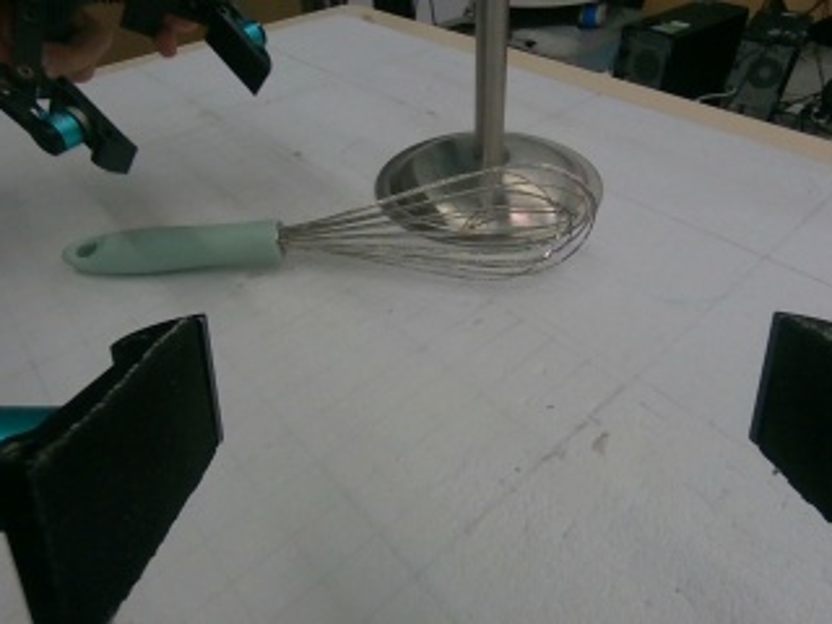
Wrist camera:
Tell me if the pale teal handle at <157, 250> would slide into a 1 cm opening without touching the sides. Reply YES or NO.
NO
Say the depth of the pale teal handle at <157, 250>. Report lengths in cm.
30.5 cm
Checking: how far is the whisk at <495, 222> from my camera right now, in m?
0.334 m
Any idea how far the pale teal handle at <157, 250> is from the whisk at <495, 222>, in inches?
7.5 in
